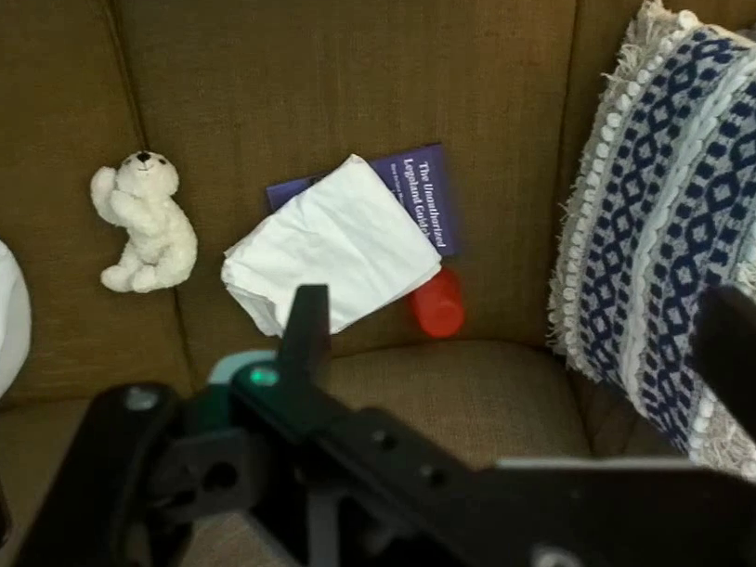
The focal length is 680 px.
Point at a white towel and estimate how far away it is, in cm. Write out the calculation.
Location: (341, 239)
Opposite edges: (252, 319), (402, 208)
Span in the image = sqrt((402 - 252)^2 + (319 - 208)^2) = 187 px
Actual span: about 24.8 cm
Depth = focal length * actual span / span in the image = 680 * 24.8 / 187 = 90.2 cm
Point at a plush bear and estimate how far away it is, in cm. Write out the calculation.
Location: (135, 188)
Opposite edges: (136, 153), (152, 289)
Span in the image = sqrt((152 - 136)^2 + (289 - 153)^2) = 137 px
Actual span: about 17.1 cm
Depth = focal length * actual span / span in the image = 680 * 17.1 / 137 = 84.9 cm
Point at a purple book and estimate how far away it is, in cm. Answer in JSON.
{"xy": [410, 170], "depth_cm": 86.1}
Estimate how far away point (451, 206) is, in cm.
88.5
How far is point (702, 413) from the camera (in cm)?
63.5
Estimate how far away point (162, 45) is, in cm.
79.1
